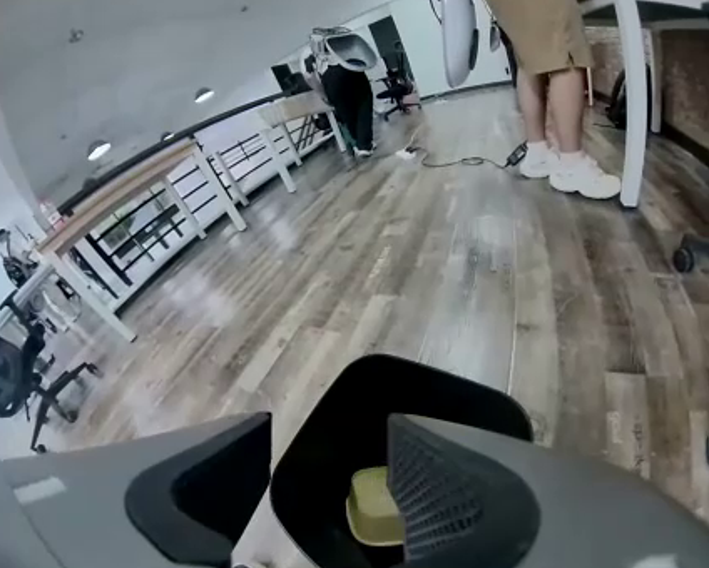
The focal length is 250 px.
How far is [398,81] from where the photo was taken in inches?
136.82

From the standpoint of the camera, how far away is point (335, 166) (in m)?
2.36

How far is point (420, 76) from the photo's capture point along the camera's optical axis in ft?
13.48

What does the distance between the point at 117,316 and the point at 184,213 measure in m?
1.15

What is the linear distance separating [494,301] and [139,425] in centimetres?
124.9

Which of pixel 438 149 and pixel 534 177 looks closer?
pixel 534 177

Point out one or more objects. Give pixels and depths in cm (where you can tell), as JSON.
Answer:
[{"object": "container", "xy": [373, 508]}, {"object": "bin", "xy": [432, 393], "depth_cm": 28.6}]

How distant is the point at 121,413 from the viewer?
2.414ft

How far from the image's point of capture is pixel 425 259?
2.760 feet

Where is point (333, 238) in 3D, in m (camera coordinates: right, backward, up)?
(-0.097, -1.193, 0.219)

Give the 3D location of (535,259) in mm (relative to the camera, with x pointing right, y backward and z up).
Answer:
(537, -678, 74)

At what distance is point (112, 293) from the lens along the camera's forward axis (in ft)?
5.65

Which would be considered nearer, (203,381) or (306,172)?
(203,381)

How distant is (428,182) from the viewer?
130.6cm

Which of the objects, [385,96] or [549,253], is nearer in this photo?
[549,253]

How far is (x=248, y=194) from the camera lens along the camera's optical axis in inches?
110.08

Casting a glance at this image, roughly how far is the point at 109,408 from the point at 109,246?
166.4cm

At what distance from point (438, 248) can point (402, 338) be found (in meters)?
0.39
